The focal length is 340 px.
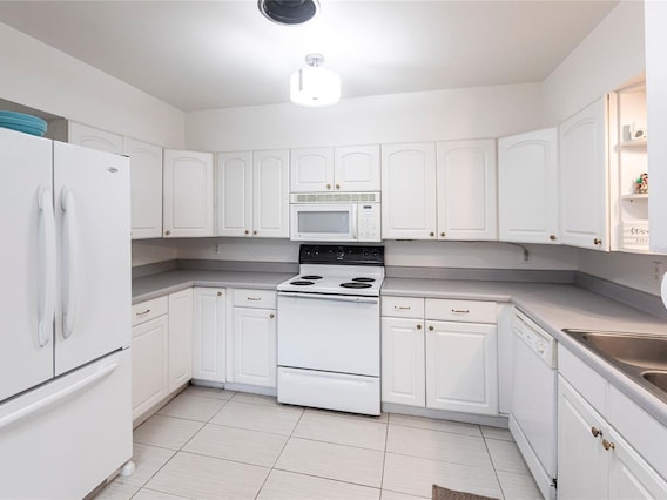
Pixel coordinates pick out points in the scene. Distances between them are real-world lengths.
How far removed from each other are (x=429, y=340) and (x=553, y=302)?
78cm

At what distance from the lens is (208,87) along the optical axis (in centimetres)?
275

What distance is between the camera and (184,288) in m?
2.68

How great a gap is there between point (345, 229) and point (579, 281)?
176cm

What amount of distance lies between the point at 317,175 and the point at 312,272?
85cm

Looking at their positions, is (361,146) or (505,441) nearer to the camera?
(505,441)

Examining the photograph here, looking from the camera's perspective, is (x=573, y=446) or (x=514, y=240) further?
(x=514, y=240)

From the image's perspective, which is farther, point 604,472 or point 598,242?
point 598,242

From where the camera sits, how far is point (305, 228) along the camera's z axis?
2.89m

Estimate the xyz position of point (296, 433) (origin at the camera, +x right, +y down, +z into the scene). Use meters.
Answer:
(-0.25, 1.21, 2.26)

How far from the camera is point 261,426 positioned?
91.7 inches

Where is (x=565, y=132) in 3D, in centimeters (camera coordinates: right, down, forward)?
(139, -71, 213)

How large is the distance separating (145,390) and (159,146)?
1.98 meters

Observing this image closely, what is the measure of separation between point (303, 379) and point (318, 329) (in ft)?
1.30

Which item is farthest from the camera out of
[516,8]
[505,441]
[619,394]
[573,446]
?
[505,441]

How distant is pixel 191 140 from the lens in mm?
3365

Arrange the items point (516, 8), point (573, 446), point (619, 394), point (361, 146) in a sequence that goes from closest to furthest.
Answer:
1. point (619, 394)
2. point (573, 446)
3. point (516, 8)
4. point (361, 146)

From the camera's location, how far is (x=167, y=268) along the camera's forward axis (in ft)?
10.9

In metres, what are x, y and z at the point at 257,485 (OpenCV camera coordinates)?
(-0.40, 1.24, 1.79)

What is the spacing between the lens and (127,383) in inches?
71.4

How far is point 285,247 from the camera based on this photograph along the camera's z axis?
3278 mm

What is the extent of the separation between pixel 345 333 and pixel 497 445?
1.15 metres

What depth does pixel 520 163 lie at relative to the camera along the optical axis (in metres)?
2.44
